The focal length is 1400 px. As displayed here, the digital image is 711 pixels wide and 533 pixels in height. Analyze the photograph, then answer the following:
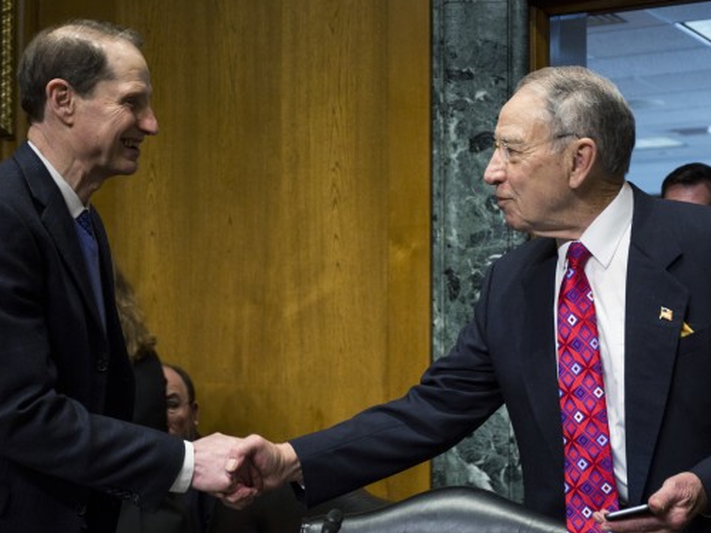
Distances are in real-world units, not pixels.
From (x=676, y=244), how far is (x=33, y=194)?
1209 millimetres

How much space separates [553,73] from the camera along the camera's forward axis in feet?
9.25

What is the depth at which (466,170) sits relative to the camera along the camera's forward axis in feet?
14.6

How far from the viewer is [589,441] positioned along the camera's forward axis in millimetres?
2590

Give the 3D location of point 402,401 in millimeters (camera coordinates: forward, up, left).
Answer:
(3114, -300, -105)

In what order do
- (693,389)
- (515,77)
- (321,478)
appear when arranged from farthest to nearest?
(515,77)
(321,478)
(693,389)

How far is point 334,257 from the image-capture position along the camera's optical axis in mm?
4710

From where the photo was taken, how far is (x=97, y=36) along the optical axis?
2.90 meters

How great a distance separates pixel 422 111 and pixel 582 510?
2.22 metres

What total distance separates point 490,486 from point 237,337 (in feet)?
3.54

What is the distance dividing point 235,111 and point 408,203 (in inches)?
30.7

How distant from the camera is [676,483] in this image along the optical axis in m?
2.35

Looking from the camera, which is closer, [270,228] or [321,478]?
[321,478]

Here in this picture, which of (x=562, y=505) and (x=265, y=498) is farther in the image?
(x=265, y=498)

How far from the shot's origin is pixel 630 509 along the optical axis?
2253mm

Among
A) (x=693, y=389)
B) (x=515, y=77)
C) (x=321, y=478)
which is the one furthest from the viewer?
(x=515, y=77)

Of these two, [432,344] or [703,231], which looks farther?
[432,344]

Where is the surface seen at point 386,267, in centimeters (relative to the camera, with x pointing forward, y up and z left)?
(460, 0, -10)

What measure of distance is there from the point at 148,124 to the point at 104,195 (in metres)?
2.30

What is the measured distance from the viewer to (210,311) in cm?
497

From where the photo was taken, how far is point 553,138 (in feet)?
9.12

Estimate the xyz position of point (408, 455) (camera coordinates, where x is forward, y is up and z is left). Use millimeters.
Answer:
(3040, -410, -115)

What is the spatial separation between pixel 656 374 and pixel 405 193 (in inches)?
83.6
